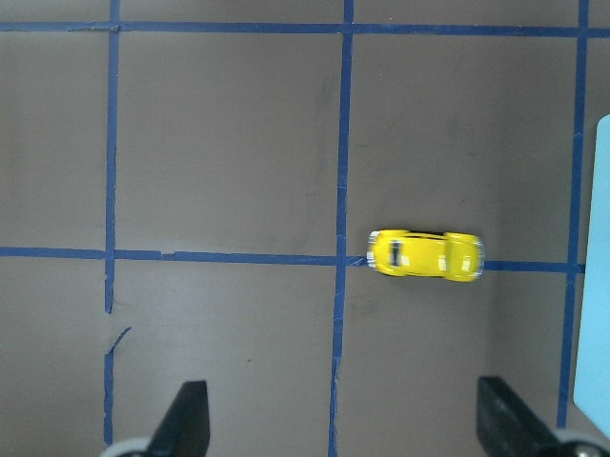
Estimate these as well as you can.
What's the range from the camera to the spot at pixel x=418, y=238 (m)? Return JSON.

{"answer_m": 0.438}

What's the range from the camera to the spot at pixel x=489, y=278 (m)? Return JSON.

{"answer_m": 0.460}

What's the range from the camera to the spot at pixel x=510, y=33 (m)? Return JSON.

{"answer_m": 0.446}

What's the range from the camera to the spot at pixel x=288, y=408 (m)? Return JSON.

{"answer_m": 0.472}

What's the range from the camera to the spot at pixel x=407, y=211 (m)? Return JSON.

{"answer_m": 0.459}

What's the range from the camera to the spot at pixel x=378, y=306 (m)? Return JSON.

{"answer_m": 0.465}

